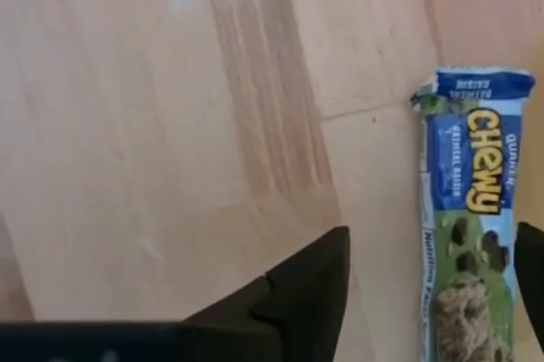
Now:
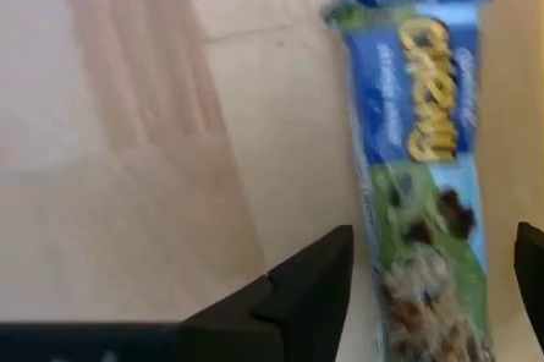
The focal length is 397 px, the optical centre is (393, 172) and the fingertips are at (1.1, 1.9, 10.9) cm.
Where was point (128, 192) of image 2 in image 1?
[261, 228]
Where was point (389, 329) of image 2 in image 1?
[438, 337]
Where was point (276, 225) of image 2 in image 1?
[367, 261]
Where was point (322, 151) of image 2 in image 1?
[400, 205]
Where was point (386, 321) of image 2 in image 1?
[435, 330]
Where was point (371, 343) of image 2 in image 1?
[416, 349]
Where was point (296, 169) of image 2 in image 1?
[380, 215]
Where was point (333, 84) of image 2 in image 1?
[411, 152]
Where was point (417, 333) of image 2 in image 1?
[459, 342]
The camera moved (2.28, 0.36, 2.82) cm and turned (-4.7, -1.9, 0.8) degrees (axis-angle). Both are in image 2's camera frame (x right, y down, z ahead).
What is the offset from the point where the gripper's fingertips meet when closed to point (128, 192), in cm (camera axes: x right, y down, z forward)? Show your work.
In image 1: (261, 228)
Lens distortion: small
Without the rotation = (261, 228) rotated by (4.7, 1.9, -0.8) degrees = (277, 196)
Shift in x = 277 - 128 = 149 px
Pixels from centre = 277 - 393 = -116 px
Depth = (focal length * move right - pixels from centre * move ahead) / shift = (397 * 2.28 - (-116) * 2.82) / 149 = (905.16 - (-327.12)) / 149 = 1232.28 / 149 = 8.3 cm
Right of the camera = (x - centre x) * depth / focal length = (128 - 393) * 8.3 / 397 = -5.5 cm
Down from the camera = (y - centre y) * depth / focal length = (192 - 172) * 8.3 / 397 = 0.4 cm
From the fingertips = (right, down, depth) - fingertips = (-5.5, 0.4, 8.3) - (1.1, 1.9, 10.9) = (-6.6, -1.5, -2.6) cm
Between the fingers? no
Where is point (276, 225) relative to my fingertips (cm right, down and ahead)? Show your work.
In image 1: (367, 261)
Lens distortion: small
Without the rotation = (367, 261) rotated by (4.7, 1.9, -0.8) degrees = (381, 227)
Shift in x = 381 - 276 = 105 px
Pixels from centre = 381 - 393 = -12 px
Depth = (focal length * move right - pixels from centre * move ahead) / shift = (397 * 2.28 - (-12) * 2.82) / 105 = (905.16 - (-33.84)) / 105 = 939 / 105 = 8.9 cm
Right of the camera = (x - centre x) * depth / focal length = (276 - 393) * 8.9 / 397 = -2.6 cm
Down from the camera = (y - centre y) * depth / focal length = (225 - 172) * 8.9 / 397 = 1.2 cm
From the fingertips = (right, down, depth) - fingertips = (-2.6, 1.2, 8.9) - (1.1, 1.9, 10.9) = (-3.7, -0.7, -2.0) cm
Between the fingers? maybe
